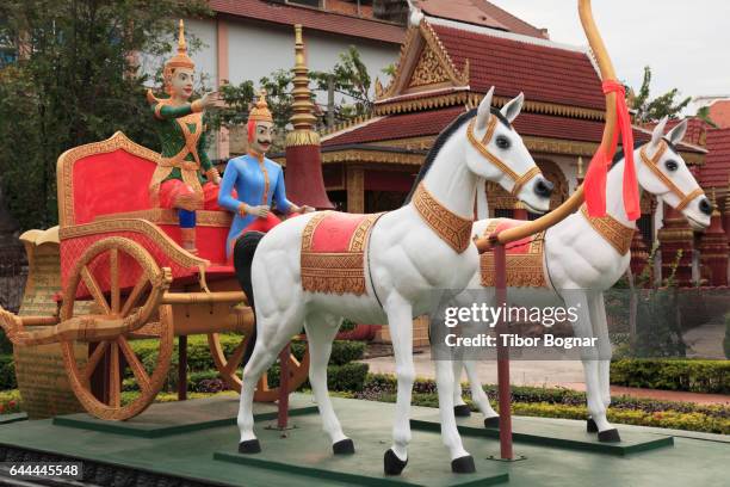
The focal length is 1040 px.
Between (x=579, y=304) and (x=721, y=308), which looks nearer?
(x=579, y=304)

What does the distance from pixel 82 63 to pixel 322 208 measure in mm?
8390

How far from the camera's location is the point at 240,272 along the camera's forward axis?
702 cm

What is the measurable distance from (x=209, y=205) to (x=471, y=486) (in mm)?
3469

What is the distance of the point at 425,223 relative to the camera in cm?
587

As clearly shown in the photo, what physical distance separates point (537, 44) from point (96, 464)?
13.7 meters

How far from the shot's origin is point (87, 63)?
1686 centimetres

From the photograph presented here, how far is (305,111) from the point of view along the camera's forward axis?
9.56 m

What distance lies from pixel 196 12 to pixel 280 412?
1290 cm

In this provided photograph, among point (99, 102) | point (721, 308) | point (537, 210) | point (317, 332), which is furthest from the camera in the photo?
point (99, 102)

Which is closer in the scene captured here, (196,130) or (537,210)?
(537,210)

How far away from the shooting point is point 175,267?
718 cm

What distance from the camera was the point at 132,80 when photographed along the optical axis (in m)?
17.6

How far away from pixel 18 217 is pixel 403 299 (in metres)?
13.6

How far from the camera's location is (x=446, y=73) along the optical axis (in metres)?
16.8

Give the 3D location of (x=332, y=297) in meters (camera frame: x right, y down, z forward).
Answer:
(-0.20, 0.33, 6.29)

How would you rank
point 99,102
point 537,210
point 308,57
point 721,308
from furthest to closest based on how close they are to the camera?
point 308,57 → point 99,102 → point 721,308 → point 537,210

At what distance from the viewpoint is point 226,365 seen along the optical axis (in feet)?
29.0

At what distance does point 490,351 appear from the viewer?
283 inches

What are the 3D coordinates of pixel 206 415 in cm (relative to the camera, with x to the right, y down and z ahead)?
(-121, 132, 796)

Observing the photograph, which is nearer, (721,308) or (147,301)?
(147,301)

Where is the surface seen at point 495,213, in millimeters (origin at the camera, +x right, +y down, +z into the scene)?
(2202, -513, 17516)

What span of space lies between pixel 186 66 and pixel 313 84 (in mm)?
23142
